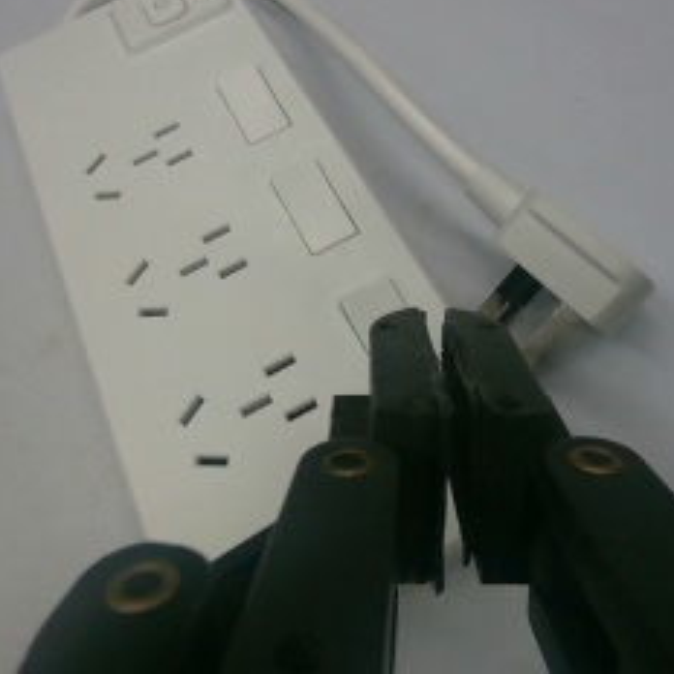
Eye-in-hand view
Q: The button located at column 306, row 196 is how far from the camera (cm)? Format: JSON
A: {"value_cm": 17.0}
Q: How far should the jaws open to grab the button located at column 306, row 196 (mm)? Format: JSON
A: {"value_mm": 14}
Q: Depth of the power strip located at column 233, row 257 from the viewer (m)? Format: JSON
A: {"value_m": 0.166}
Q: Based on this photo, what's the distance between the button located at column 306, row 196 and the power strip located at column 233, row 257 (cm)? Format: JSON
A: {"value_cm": 2.6}
